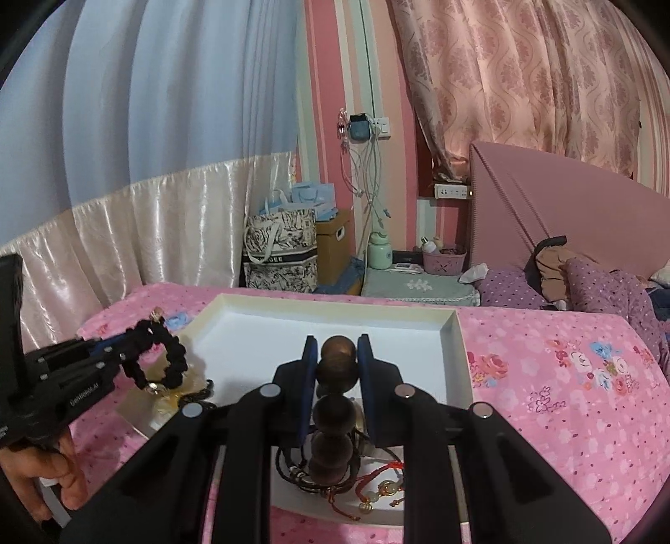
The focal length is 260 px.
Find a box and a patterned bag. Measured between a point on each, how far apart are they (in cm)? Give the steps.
Box: at (333, 234), depth ≈ 101.4 cm
Patterned bag: at (280, 242), depth ≈ 82.8 cm
Gap across the image ≈ 18.2 cm
Depth gap = 101.4 − 82.8 = 18.6 cm
Total distance = √(gap across the image² + depth gap²) = √(18.2² + 18.6²) = 26.0 cm
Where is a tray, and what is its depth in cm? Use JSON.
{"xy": [238, 339], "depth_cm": 32.0}
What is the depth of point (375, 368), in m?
0.091
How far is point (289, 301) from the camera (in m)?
0.340
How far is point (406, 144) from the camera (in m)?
0.978
